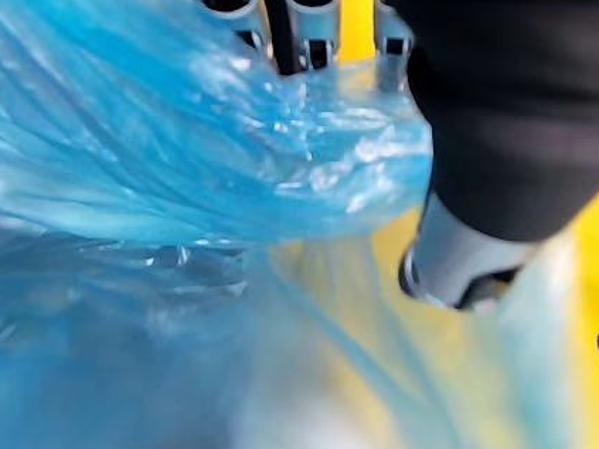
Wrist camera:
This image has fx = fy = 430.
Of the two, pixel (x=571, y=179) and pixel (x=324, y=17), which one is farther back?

Given pixel (x=571, y=179) and pixel (x=324, y=17), the farther one from the lens is pixel (x=324, y=17).

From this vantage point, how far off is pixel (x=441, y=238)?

From the viewpoint of this photo, pixel (x=441, y=238) is 8.3cm away.

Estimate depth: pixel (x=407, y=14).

The camera is separated from pixel (x=407, y=14) by 5.7cm.

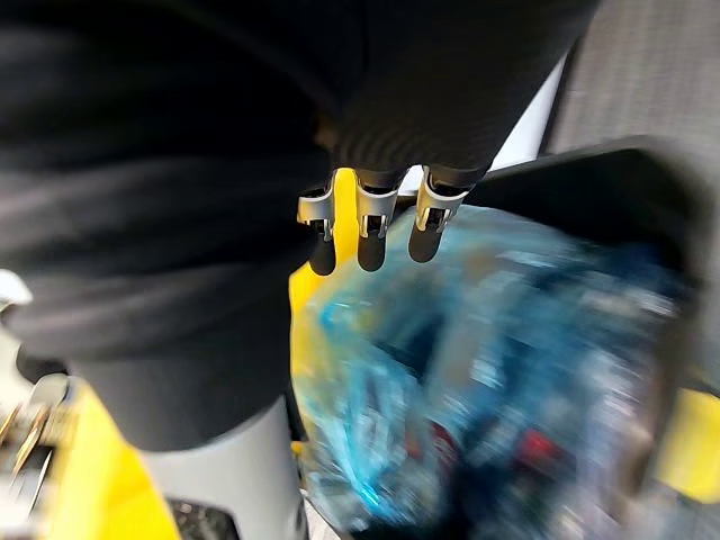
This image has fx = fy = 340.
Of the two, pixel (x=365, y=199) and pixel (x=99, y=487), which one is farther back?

Given pixel (x=365, y=199) and pixel (x=99, y=487), the farther one from the lens is pixel (x=99, y=487).

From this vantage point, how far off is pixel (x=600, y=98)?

From the viewpoint of this photo, pixel (x=600, y=98) is 62.4cm away.

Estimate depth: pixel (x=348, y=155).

The camera is separated from pixel (x=348, y=155) by 8.4cm.

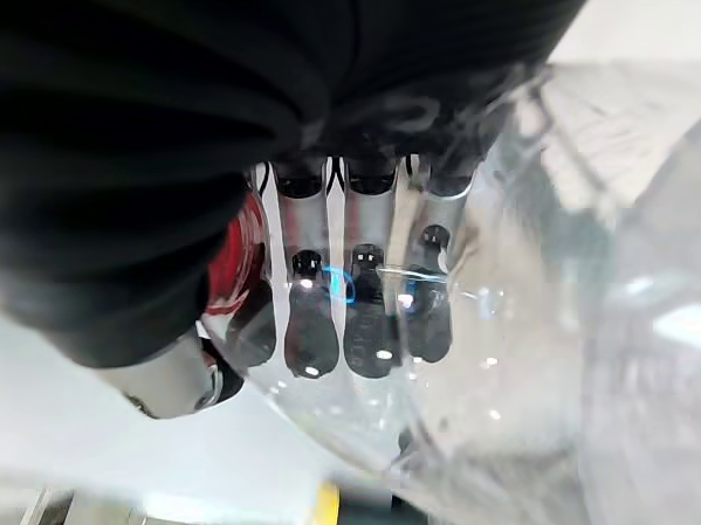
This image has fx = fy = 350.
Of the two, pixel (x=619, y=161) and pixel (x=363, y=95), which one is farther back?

Given pixel (x=619, y=161) and pixel (x=363, y=95), the farther one from the lens is pixel (x=619, y=161).

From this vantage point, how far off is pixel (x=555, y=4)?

From the viewpoint of this photo, pixel (x=555, y=4) is 6.3cm away.

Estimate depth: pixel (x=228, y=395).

The camera is separated from pixel (x=228, y=395) by 11.1cm.

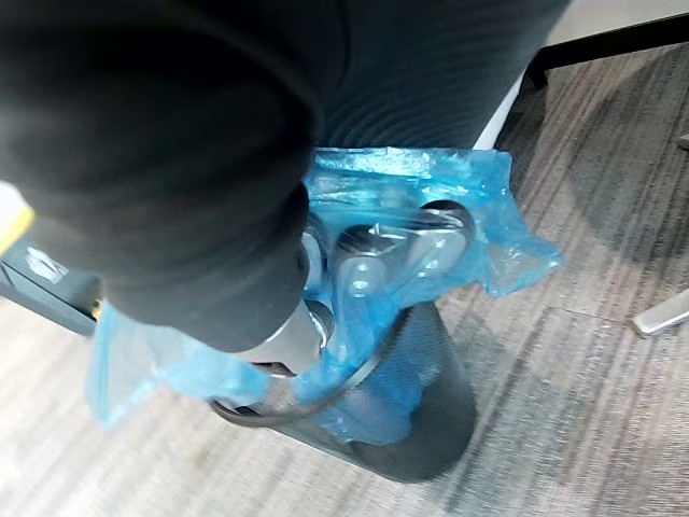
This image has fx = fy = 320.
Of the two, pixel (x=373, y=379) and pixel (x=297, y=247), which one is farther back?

Given pixel (x=373, y=379) and pixel (x=297, y=247), the farther one from the lens is pixel (x=373, y=379).

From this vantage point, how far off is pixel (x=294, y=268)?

From the viewpoint of this photo, pixel (x=294, y=268) is 7.6cm away.

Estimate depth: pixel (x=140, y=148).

The camera is separated from pixel (x=140, y=148) by 4.2cm.

